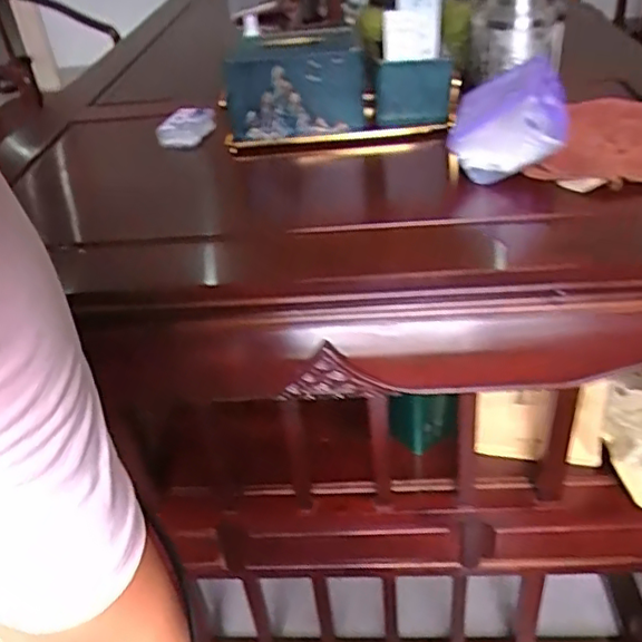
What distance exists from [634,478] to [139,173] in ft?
2.780

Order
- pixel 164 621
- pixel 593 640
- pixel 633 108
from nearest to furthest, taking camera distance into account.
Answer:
pixel 164 621, pixel 633 108, pixel 593 640

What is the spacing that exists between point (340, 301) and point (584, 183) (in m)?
0.295

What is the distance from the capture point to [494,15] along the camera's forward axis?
30.60 inches

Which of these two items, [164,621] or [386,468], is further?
[386,468]

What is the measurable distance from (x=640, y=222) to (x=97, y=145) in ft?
2.768

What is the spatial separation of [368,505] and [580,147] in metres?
0.486

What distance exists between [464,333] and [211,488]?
0.378 m

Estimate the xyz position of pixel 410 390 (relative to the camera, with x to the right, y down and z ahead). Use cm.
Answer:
(8.8, 6.9, 65.5)

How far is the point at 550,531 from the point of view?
0.833 m

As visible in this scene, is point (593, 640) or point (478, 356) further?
point (593, 640)

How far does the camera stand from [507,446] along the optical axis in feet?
2.867

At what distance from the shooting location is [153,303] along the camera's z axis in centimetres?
61.4

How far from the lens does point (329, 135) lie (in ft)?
2.736

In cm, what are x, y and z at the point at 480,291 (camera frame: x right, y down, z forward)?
(14.5, -2.7, 60.2)

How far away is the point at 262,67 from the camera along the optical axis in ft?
2.610

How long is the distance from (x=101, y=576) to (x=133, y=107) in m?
0.900

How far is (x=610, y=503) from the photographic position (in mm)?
827

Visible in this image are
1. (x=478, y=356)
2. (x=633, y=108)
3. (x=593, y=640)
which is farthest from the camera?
(x=593, y=640)

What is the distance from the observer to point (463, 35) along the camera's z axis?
84.8cm

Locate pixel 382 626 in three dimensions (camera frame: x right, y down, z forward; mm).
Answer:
(102, 505, 1098)

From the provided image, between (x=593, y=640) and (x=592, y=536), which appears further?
(x=593, y=640)

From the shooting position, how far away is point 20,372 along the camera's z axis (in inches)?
9.23
